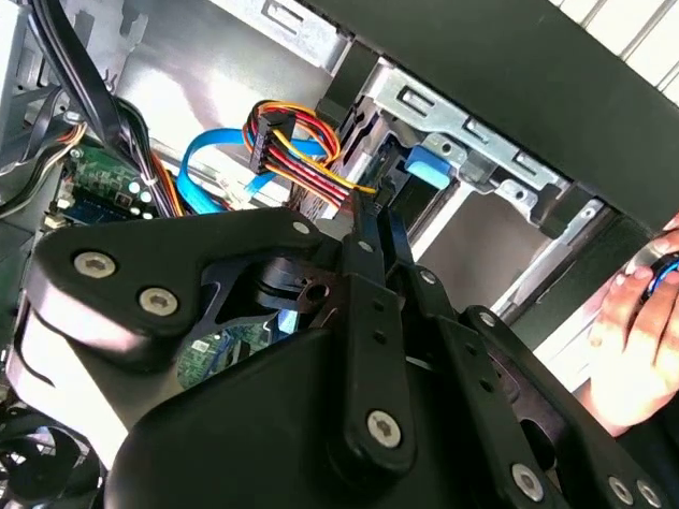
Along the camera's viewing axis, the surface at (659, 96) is 13 centimetres out.
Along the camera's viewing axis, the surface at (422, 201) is 17 centimetres out.
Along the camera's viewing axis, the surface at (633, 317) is 36 centimetres out.
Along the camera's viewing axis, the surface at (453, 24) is 12 centimetres out.
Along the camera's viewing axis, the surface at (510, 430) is 8 centimetres out.
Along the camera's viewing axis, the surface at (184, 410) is 6 centimetres out.
